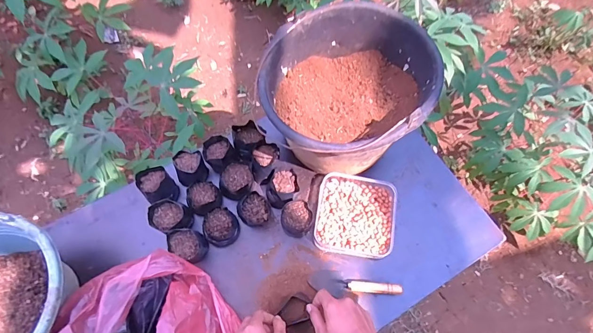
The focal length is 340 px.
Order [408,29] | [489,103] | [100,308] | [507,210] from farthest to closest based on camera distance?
[489,103], [507,210], [408,29], [100,308]

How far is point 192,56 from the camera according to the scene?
180.4 cm

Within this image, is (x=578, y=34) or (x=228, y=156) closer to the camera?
(x=228, y=156)

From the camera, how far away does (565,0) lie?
5.878 feet

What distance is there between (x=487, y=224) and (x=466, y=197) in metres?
0.067

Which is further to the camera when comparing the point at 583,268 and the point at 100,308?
the point at 583,268

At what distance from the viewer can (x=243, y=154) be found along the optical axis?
2.378 feet

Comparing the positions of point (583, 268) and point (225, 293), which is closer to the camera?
point (225, 293)

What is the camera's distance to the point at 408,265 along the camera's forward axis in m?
0.671

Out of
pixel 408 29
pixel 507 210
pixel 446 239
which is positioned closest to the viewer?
pixel 408 29

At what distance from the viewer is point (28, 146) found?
1.572m

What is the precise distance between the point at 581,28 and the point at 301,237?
1.720 meters

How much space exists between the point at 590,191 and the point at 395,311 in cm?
85.9

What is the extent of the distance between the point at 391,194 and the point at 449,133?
3.660 ft

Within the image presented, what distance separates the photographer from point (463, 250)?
0.693 m

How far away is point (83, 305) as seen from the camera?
0.533 metres

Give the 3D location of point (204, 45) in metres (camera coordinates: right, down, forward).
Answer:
(-0.486, -0.638, 1.811)

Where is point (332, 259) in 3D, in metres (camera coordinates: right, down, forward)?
(0.071, 0.184, 0.676)

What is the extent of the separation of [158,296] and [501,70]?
4.226 ft

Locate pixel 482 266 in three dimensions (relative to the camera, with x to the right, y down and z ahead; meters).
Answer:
(0.770, 0.417, 1.421)

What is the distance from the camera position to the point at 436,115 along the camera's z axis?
1.385 m

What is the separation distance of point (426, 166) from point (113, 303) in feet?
2.103

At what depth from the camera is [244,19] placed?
6.018 feet
